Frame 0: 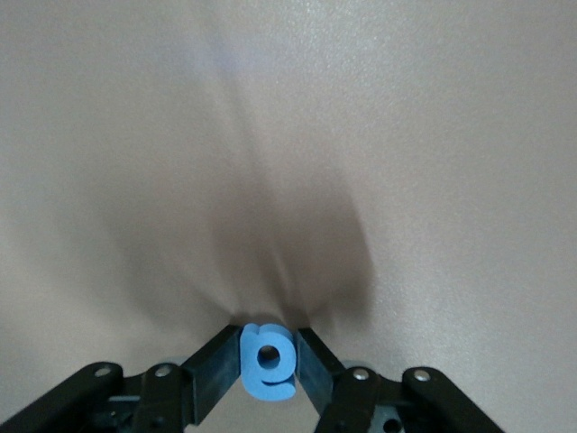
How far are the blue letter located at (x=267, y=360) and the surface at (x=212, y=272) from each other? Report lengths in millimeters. approx. 44 mm
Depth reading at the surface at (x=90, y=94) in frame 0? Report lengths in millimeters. approx. 129 mm
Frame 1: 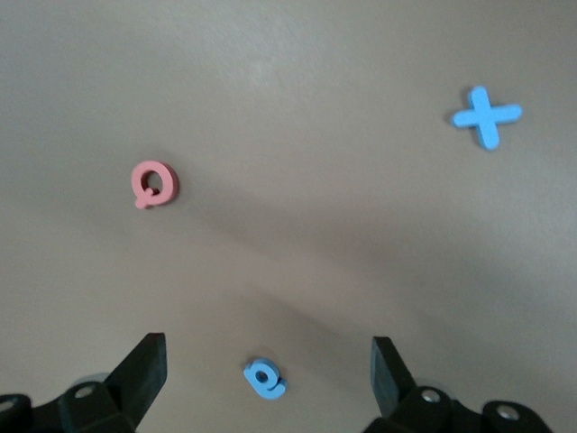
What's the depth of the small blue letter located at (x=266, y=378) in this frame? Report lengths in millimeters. approx. 280 mm
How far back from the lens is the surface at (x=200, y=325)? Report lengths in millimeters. approx. 281 mm
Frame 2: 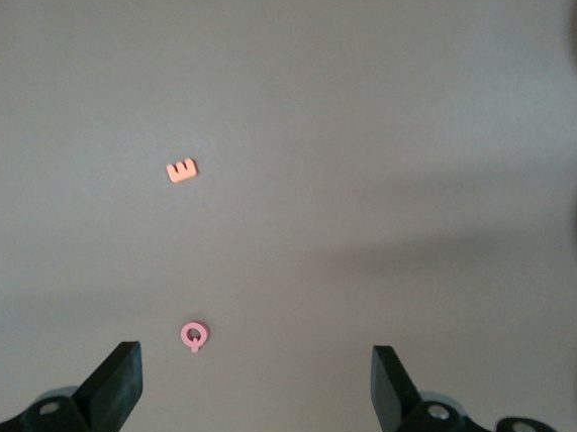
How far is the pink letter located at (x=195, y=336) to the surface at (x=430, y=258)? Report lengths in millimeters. approx. 302 mm
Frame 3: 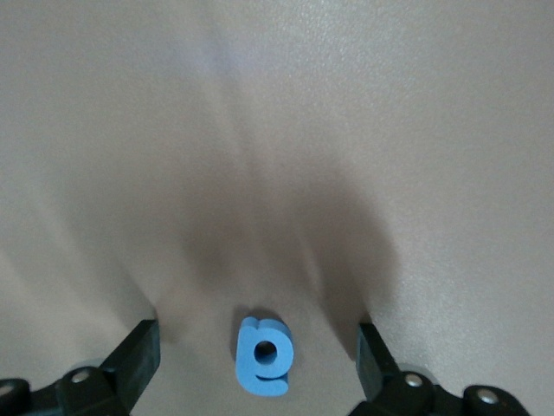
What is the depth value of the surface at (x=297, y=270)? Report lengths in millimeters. approx. 138 mm
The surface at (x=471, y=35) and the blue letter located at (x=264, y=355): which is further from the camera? the blue letter located at (x=264, y=355)
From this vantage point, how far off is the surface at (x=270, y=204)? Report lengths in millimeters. approx. 132 mm
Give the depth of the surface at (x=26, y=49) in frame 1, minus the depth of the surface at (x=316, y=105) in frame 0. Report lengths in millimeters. 123 mm
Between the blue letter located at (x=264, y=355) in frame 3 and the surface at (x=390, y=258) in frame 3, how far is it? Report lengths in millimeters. approx. 68 mm
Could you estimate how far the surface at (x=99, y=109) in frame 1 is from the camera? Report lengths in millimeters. approx. 254 mm
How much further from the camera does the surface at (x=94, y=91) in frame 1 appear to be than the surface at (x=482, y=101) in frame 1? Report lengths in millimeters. approx. 41 mm
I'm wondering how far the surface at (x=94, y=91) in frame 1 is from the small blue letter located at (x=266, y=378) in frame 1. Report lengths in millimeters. approx. 254 mm
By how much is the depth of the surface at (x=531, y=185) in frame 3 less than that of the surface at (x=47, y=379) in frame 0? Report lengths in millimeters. 29 mm
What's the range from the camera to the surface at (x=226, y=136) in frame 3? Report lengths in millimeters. approx. 127 mm
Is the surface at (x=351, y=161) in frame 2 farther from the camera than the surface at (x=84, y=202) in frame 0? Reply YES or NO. YES
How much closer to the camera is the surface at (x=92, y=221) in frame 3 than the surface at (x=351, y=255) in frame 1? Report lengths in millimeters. 115 mm
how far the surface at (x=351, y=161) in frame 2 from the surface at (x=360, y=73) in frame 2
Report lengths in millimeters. approx. 99 mm
